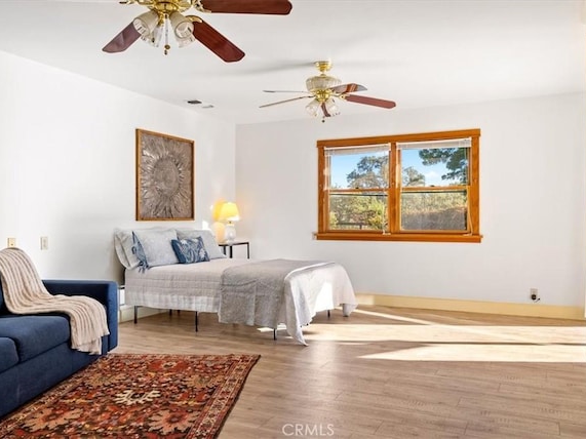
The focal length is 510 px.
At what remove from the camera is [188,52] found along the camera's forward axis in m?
4.22

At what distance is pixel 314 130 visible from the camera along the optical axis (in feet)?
22.9

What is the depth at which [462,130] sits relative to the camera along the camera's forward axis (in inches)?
242

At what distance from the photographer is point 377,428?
2.67 m

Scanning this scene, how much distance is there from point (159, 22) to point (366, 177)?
4.38m

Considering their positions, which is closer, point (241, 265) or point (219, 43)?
point (219, 43)

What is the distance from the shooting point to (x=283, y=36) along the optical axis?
3.82 m

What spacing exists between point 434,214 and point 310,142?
194 centimetres

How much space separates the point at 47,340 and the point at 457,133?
16.2 ft

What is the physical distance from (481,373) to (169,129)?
4.37 m

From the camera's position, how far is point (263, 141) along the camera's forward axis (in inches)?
288

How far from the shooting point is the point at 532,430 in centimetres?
264

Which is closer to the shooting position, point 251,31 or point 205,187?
point 251,31

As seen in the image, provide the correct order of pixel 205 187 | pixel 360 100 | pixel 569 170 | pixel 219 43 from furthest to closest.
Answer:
pixel 205 187, pixel 569 170, pixel 360 100, pixel 219 43

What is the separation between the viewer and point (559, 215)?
5.67 meters

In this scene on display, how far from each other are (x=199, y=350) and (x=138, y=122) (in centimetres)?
276

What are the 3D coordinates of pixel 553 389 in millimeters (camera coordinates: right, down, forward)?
(1662, 1083, 3256)

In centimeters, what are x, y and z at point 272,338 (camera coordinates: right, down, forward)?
(-19, 109, 466)

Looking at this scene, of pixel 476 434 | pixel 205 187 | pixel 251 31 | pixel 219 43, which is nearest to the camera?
pixel 476 434

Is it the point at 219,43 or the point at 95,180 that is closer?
the point at 219,43

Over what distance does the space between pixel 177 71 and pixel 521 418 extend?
3.92 metres

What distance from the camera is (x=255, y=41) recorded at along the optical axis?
393cm

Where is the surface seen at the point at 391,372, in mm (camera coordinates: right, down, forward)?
(698, 1088, 3622)
